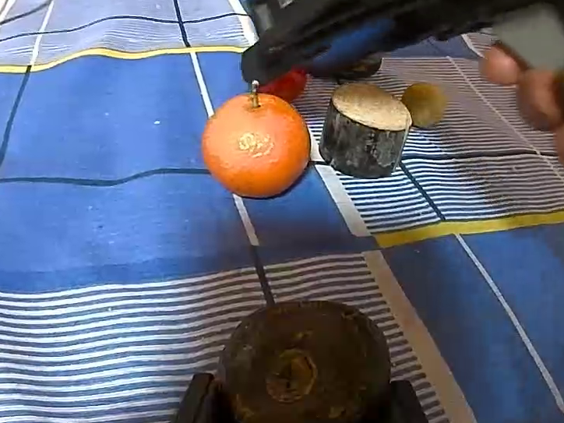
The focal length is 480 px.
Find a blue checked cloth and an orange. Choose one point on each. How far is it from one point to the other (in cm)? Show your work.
Blue checked cloth: pixel (86, 204), depth ≈ 15.8 cm
Orange: pixel (255, 144), depth ≈ 15.6 cm
Offset in the image plane ≈ 6.4 cm
Depth offset = 15.8 − 15.6 = 0.2 cm
Distance = √(offset in the image plane² + depth offset²) = √(6.4² + 0.2²) = 6.4 cm
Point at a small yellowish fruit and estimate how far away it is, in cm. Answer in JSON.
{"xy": [425, 105], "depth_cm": 22.1}
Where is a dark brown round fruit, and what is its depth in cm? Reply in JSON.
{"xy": [304, 384], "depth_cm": 10.6}
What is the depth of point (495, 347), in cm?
14.5
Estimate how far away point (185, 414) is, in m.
0.096
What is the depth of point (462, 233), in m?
0.181
